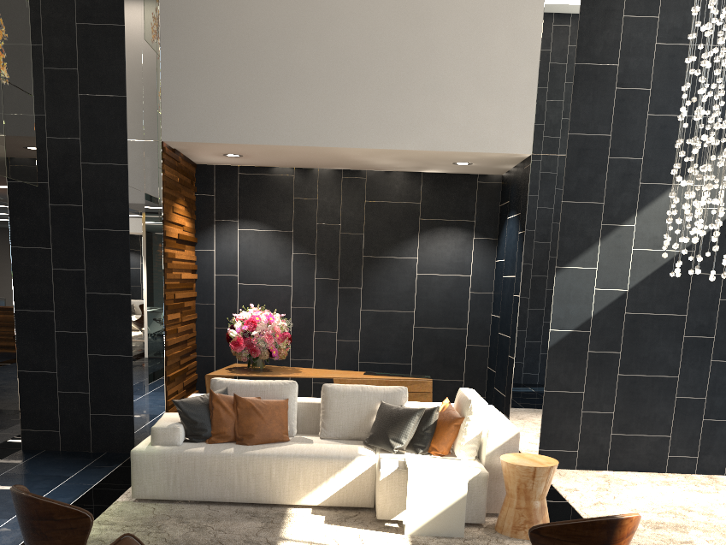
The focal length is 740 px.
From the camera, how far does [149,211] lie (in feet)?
22.1

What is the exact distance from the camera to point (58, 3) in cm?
676

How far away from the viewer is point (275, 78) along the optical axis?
677cm

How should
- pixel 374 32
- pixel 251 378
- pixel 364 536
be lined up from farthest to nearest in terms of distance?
pixel 251 378, pixel 374 32, pixel 364 536

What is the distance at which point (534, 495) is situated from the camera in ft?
15.8

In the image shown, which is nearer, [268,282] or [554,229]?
[554,229]

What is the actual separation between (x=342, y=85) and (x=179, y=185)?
6.02ft

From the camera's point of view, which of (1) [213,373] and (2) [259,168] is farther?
(2) [259,168]

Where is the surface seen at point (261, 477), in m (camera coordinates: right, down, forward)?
(-0.74, 1.48, 5.20)

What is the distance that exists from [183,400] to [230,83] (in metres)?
2.84

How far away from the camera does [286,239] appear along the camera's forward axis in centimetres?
805

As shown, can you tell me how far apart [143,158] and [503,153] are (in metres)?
3.13

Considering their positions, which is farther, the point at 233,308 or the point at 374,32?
the point at 233,308

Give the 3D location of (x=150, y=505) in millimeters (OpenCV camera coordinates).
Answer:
(-1565, 1677, 5154)

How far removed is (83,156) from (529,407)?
4.57 meters

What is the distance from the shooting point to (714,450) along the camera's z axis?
22.3 ft

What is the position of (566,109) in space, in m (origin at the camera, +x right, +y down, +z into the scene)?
(1.73, -1.35, 6.80)

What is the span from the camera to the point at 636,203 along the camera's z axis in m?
6.80

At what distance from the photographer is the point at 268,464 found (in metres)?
5.21

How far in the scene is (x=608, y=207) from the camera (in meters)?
6.79

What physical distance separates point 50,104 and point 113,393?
8.32 ft

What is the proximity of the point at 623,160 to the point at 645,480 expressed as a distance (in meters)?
2.81

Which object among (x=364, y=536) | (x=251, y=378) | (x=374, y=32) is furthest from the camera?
(x=251, y=378)
